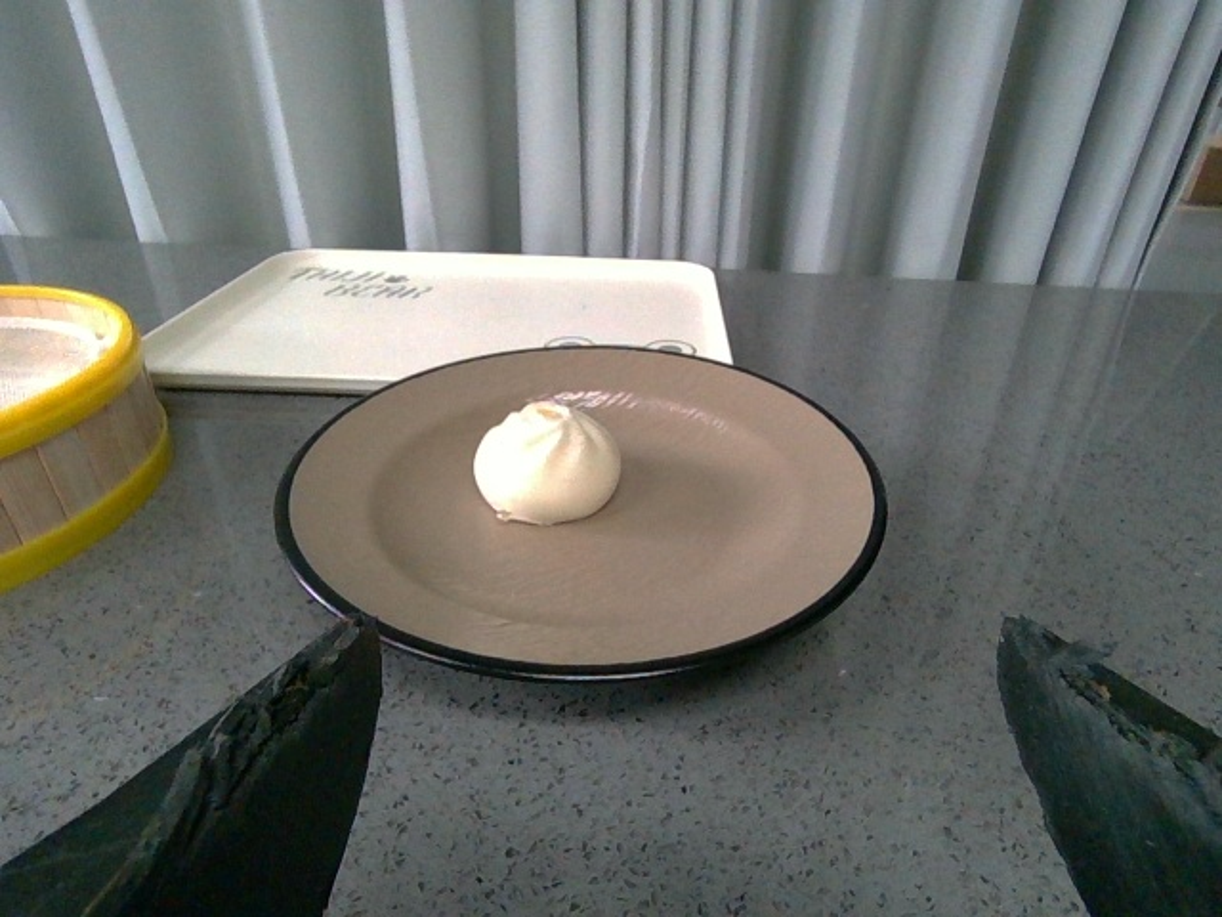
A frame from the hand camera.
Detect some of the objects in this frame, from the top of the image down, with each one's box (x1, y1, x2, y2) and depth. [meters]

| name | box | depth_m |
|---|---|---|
| gray curtain | [0, 0, 1222, 288] | 0.630 |
| white tray | [145, 250, 731, 394] | 0.569 |
| yellow wooden basket | [0, 285, 170, 592] | 0.313 |
| brown plate | [275, 348, 886, 680] | 0.306 |

